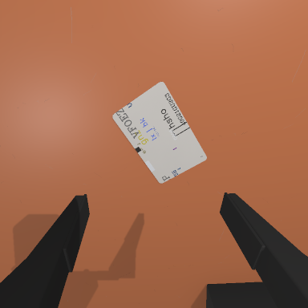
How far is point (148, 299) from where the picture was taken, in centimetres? Around 27.1 centimetres.
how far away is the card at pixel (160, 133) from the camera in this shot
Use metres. Roughly 0.172 metres from the viewpoint.
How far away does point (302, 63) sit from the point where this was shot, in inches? Around 6.2 inches.
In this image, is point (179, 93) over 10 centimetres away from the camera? yes
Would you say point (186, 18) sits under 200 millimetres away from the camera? yes
